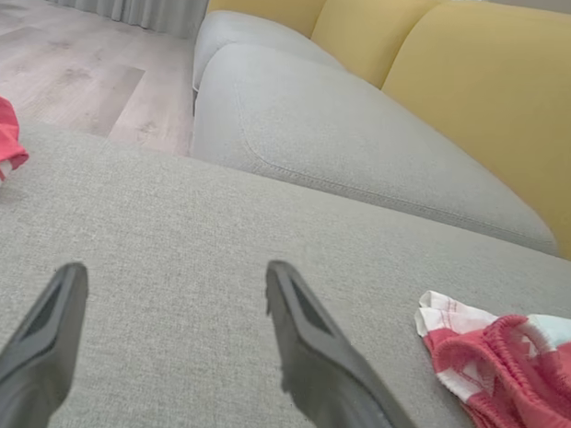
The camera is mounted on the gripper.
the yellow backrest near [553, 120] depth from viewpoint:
38.7 inches
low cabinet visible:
no
